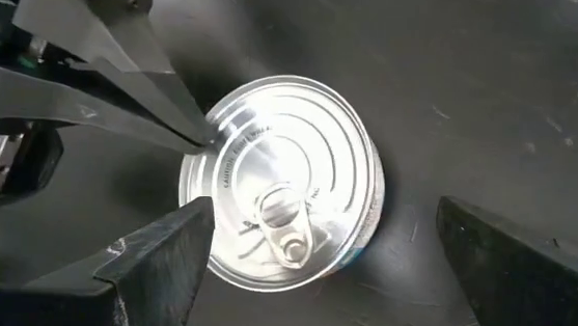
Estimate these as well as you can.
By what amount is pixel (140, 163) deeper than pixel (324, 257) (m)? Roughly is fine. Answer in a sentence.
My estimate is 0.09 m.
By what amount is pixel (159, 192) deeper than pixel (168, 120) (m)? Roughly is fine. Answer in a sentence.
My estimate is 0.06 m.
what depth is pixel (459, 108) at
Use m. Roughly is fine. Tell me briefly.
About 0.14 m.
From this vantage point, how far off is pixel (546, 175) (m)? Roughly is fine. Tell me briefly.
0.13 m or so.
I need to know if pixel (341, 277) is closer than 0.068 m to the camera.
no
